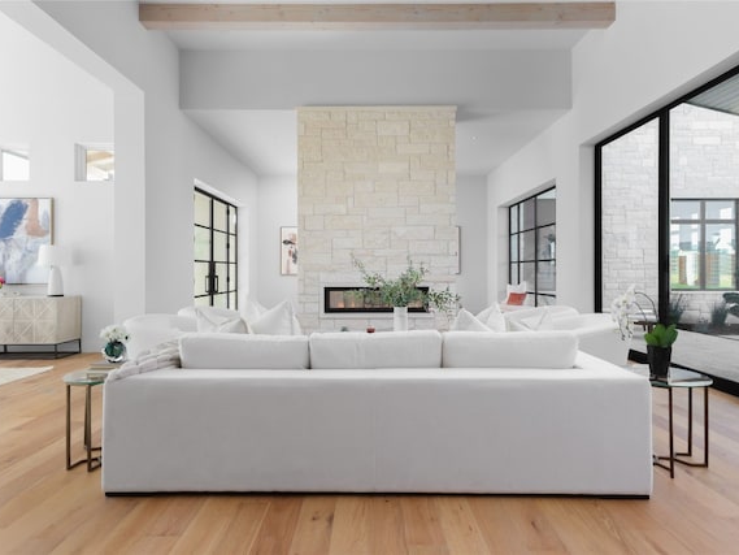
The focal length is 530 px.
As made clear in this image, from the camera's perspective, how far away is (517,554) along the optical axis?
5.79ft

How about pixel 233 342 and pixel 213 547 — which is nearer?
pixel 213 547

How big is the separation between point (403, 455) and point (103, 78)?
420 centimetres

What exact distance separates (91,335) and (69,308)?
1.49 feet

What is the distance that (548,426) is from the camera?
2179 mm

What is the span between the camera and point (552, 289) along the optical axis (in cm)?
724

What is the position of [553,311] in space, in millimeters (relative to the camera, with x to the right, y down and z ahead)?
(1336, 244, 3798)

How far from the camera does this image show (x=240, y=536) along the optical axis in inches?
74.9

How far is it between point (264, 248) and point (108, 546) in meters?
8.16

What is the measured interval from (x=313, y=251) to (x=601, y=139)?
11.0 ft

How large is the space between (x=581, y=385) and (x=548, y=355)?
23 centimetres

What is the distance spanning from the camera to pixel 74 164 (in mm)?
6259

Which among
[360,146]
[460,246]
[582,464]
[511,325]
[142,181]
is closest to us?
[582,464]

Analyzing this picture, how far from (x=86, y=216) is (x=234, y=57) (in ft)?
8.43

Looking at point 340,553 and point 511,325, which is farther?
point 511,325

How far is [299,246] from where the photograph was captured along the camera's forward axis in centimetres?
597

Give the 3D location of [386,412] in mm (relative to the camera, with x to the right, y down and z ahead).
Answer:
(71, 566, 2206)

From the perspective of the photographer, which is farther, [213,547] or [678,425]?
[678,425]

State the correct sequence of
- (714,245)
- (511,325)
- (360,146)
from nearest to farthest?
(511,325)
(714,245)
(360,146)

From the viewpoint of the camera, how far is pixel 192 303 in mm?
6321

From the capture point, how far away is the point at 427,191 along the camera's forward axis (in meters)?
5.94

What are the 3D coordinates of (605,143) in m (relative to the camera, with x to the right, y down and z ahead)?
(2.54, -1.44, 5.62)

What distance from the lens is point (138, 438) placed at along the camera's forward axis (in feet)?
7.29
